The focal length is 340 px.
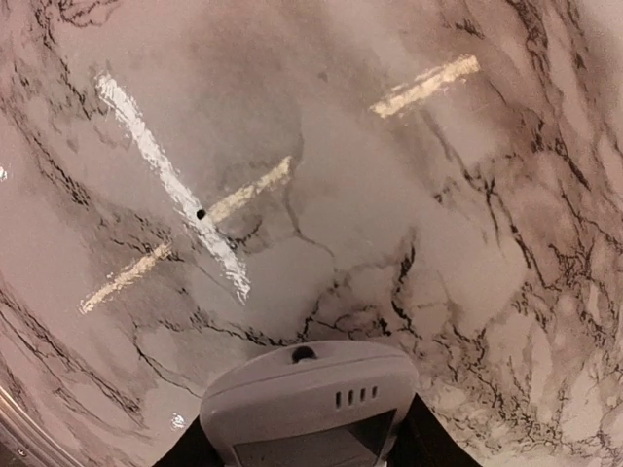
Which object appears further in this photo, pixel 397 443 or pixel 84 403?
pixel 84 403

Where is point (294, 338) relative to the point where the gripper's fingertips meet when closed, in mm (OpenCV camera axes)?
(-5, -19, 5)

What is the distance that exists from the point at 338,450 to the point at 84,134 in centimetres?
11.1

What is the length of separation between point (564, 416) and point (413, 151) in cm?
14.9

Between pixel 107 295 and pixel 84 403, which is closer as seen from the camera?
pixel 107 295

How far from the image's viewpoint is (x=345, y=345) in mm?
75

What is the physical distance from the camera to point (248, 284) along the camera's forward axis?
93 mm

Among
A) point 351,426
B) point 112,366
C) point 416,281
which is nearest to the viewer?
point 351,426

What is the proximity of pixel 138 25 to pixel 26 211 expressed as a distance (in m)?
0.076

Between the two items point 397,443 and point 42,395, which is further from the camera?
point 42,395

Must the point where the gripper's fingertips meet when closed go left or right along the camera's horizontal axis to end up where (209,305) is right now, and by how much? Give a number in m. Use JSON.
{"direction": "left", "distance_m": 0.031}

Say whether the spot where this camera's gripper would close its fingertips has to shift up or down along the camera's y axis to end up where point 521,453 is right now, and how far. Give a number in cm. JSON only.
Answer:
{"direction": "down", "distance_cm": 6.2}

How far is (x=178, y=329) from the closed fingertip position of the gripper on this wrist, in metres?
0.048

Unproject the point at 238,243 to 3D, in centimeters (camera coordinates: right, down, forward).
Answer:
(-1.7, 0.3, 8.9)

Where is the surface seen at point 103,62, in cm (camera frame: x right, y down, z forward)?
(-5.5, -4.7, 7.3)

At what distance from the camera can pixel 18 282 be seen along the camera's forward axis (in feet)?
0.340

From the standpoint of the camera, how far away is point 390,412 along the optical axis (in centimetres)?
6.9

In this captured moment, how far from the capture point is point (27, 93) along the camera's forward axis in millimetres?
77

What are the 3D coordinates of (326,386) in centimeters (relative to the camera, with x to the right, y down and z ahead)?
(0.5, 3.2, 6.3)

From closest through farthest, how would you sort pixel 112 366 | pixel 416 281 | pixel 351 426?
pixel 351 426 → pixel 416 281 → pixel 112 366

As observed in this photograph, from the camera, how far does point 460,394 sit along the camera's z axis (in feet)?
0.340

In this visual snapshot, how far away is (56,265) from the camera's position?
0.321ft

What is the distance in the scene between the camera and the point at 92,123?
8.0cm

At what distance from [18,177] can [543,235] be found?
172 mm

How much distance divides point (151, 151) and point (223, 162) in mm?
21

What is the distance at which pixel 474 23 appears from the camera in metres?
0.064

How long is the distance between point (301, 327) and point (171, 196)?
5.3 cm
